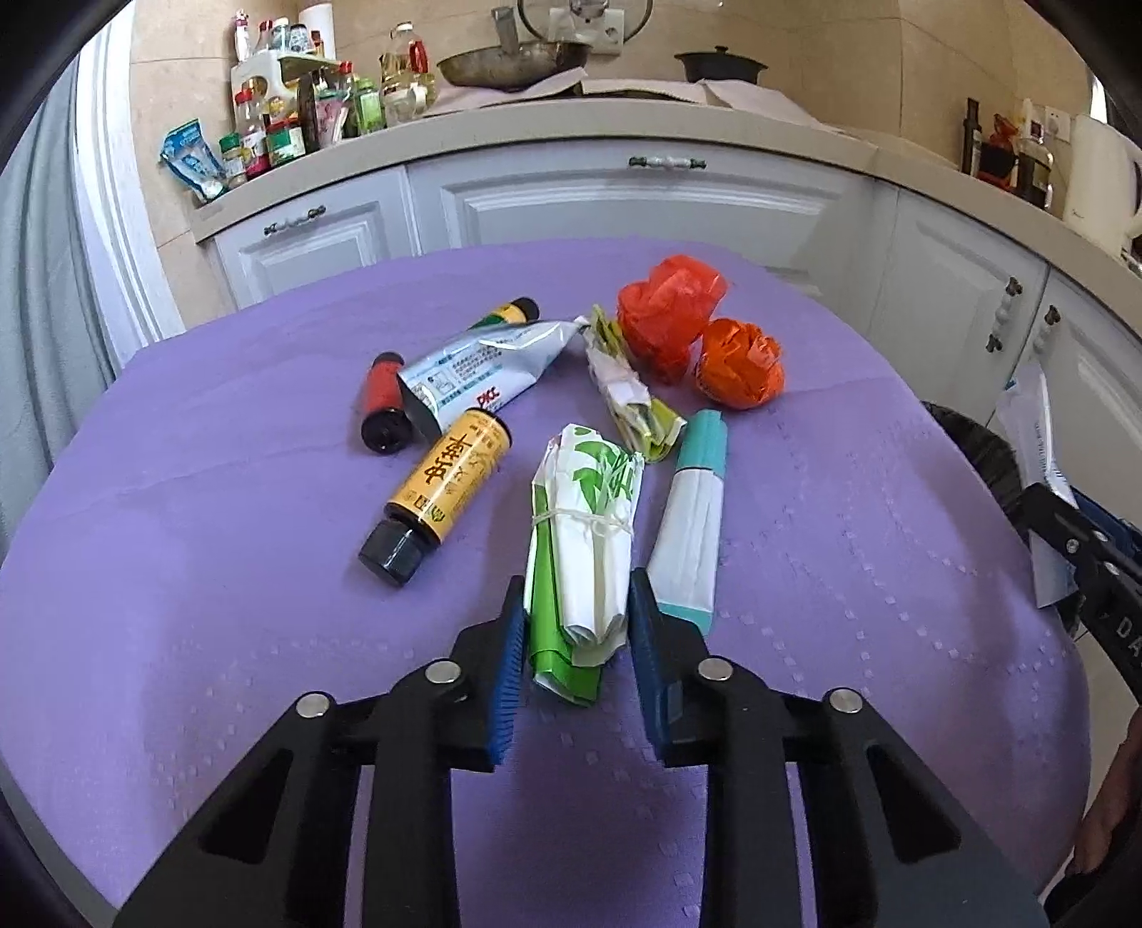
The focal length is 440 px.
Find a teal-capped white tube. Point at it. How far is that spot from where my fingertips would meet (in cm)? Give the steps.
Where the fingertips would meet: at (576, 593), depth ≈ 13.1 cm
Teal-capped white tube: at (691, 515), depth ≈ 14.1 cm
Forward = object depth − fingertip depth = 14.1 − 13.1 = 1.0 cm
Right of the fingertips ≈ 3.8 cm
Down from the fingertips ≈ -2.3 cm
Straight-line distance = √(forward² + right² + down²) = √(1.0² + 3.8² + (-2.3)²) = 4.6 cm
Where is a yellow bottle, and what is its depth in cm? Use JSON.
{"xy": [447, 493], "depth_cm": 14.1}
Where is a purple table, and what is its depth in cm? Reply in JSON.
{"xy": [215, 572], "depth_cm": 13.7}
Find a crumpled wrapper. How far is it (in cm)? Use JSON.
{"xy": [629, 390], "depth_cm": 18.2}
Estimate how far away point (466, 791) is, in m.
0.090
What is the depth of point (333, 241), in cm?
54.9
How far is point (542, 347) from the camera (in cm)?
20.2
